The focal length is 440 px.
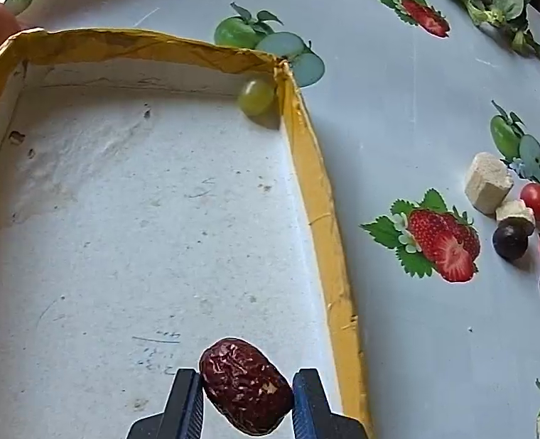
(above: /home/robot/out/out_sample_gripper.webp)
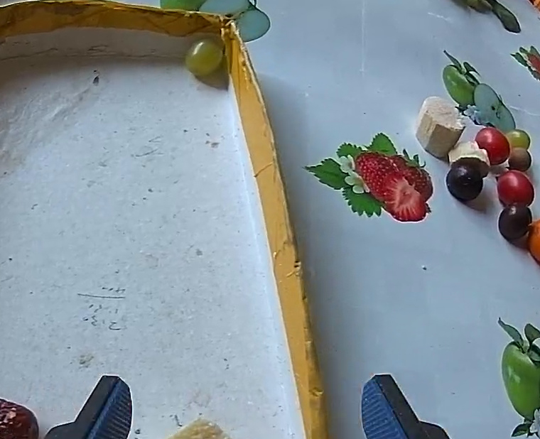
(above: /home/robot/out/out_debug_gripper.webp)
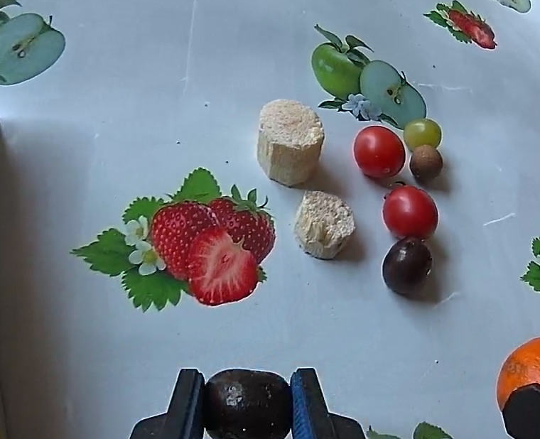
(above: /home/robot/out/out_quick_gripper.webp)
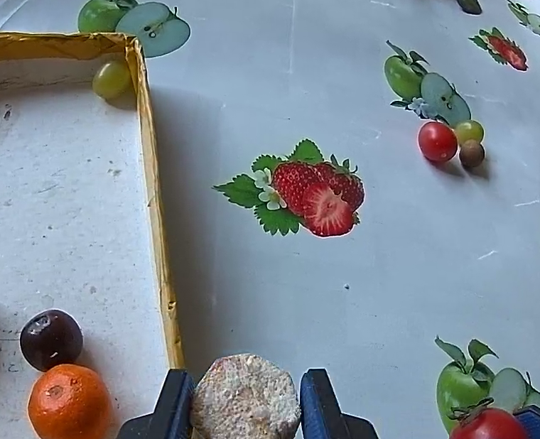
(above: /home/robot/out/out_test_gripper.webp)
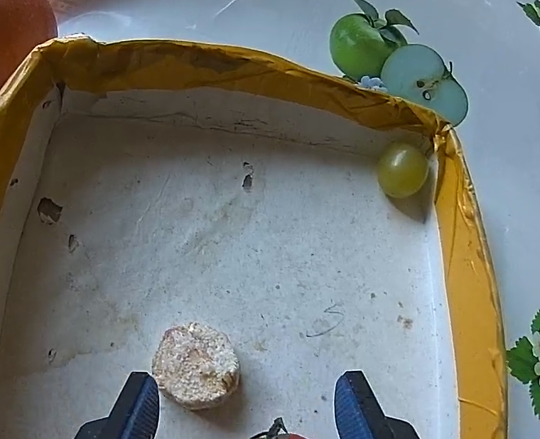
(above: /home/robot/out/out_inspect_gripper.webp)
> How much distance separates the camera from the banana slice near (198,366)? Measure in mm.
Somewhere near 139 mm.
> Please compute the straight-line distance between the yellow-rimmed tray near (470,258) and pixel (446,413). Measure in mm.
Estimated: 65 mm.
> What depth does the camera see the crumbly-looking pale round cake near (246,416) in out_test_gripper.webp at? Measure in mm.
I'd say 107 mm.
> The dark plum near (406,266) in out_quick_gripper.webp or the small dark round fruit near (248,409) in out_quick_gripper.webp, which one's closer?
The small dark round fruit sits closer.
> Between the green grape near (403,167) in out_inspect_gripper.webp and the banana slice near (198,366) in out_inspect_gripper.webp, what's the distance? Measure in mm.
It comes to 122 mm.
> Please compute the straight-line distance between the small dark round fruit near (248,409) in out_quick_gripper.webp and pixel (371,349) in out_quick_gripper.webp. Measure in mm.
That's roughly 106 mm.
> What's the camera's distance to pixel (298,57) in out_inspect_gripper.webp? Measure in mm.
Looks like 230 mm.
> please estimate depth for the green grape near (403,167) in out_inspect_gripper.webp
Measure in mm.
Roughly 190 mm.
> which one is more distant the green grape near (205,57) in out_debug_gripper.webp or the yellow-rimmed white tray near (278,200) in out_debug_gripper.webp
The green grape lies farther out.
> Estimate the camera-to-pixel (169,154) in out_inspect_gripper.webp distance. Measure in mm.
Somewhere near 186 mm.
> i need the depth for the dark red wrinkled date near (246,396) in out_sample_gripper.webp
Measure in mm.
Close to 109 mm.
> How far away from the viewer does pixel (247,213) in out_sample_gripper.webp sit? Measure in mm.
I'd estimate 246 mm.
